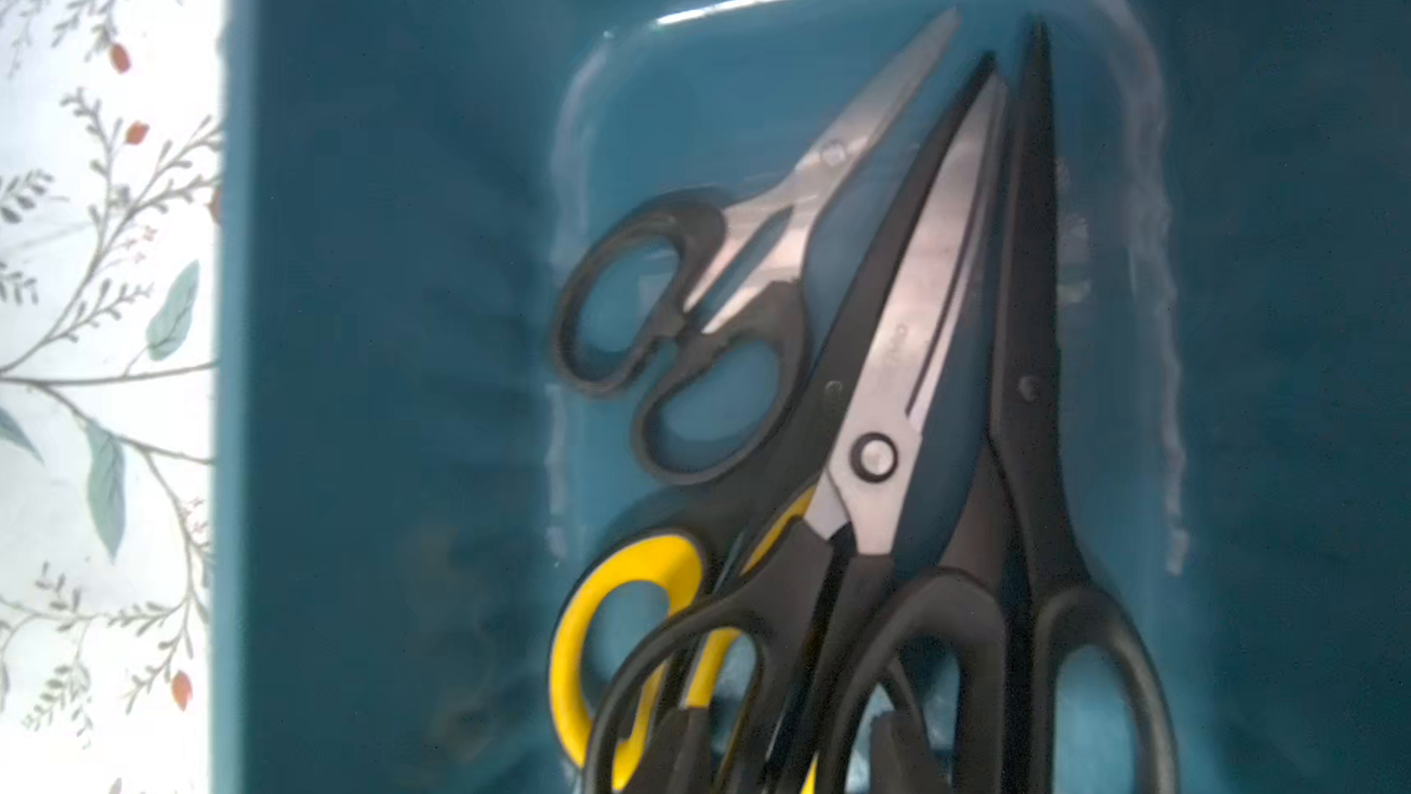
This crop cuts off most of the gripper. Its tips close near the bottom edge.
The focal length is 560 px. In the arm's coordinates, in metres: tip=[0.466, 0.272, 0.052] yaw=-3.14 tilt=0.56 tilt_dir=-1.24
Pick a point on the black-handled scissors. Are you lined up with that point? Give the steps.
Black-handled scissors: at (804, 602)
Going straight down, the gripper lands at: (806, 697)
Error right in the image ≈ -0.001 m
Error up in the image ≈ 0.018 m
Image right, in the arm's axes = (cos(yaw), sin(yaw)) = (cos(-3.14), sin(-3.14)) = (-1.000, -0.002)
Image up, in the arm's axes = (-sin(yaw), cos(yaw)) = (0.002, -1.000)
Move = error right * image right + error up * image up = -0.001 * (-1.000, -0.002) + 0.018 * (0.002, -1.000) = (0.001, -0.018) m
Target = tip + move = (0.466, 0.272) + (0.001, -0.018) = (0.467, 0.254) m
Distance to move = sqrt(0.001^2 + (-0.018)^2) = 0.018 m
Lined up (within 0.02 m)? 0.018 < 0.02, so yes
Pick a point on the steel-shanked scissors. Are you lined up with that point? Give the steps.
Steel-shanked scissors: at (710, 235)
Going straight down, the gripper lands at: (806, 697)
Error right in the image ≈ -0.023 m
Error up in the image ≈ 0.095 m
Image right, in the arm's axes = (cos(yaw), sin(yaw)) = (cos(-3.14), sin(-3.14)) = (-1.000, -0.002)
Image up, in the arm's axes = (-sin(yaw), cos(yaw)) = (0.002, -1.000)
Move = error right * image right + error up * image up = -0.023 * (-1.000, -0.002) + 0.095 * (0.002, -1.000) = (0.023, -0.095) m
Target = tip + move = (0.466, 0.272) + (0.023, -0.095) = (0.489, 0.177) m
Distance to move = sqrt(0.023^2 + (-0.095)^2) = 0.098 m
Lined up (within 0.02 m)? 0.098 >= 0.02, so no
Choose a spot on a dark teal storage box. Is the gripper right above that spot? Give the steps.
Dark teal storage box: at (485, 165)
Going straight down, the gripper lands at: (806, 697)
Error right in the image ≈ -0.075 m
Error up in the image ≈ 0.109 m
Image right, in the arm's axes = (cos(yaw), sin(yaw)) = (cos(-3.14), sin(-3.14)) = (-1.000, -0.002)
Image up, in the arm's axes = (-sin(yaw), cos(yaw)) = (0.002, -1.000)
Move = error right * image right + error up * image up = -0.075 * (-1.000, -0.002) + 0.109 * (0.002, -1.000) = (0.075, -0.109) m
Target = tip + move = (0.466, 0.272) + (0.075, -0.109) = (0.541, 0.163) m
Distance to move = sqrt(0.075^2 + (-0.109)^2) = 0.132 m
Lined up (within 0.02 m)? 0.132 >= 0.02, so no
